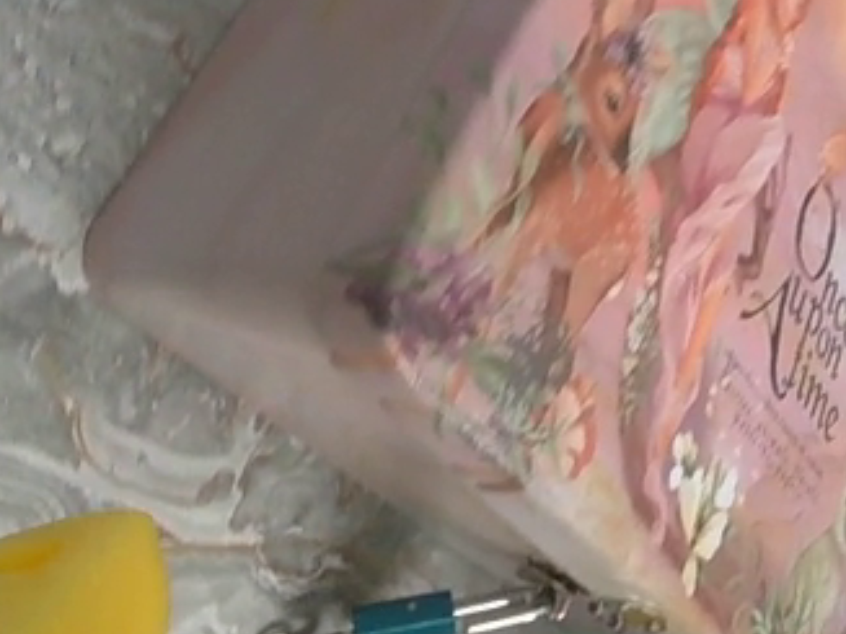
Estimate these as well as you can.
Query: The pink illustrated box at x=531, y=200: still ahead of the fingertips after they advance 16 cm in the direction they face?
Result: Nope.
